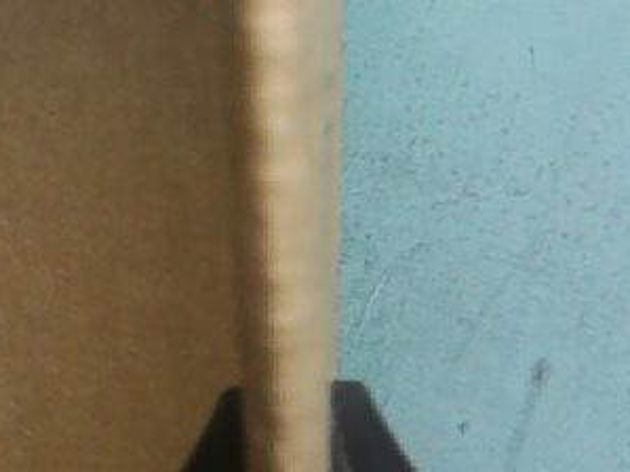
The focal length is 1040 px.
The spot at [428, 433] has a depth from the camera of 41 centimeters.
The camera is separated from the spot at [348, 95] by 47 centimeters.
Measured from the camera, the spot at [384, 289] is 44 centimeters away.
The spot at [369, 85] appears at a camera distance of 47 centimeters.
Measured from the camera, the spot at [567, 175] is 45 centimeters away.
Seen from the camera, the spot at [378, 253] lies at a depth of 44 centimeters.
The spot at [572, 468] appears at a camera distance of 41 centimeters.
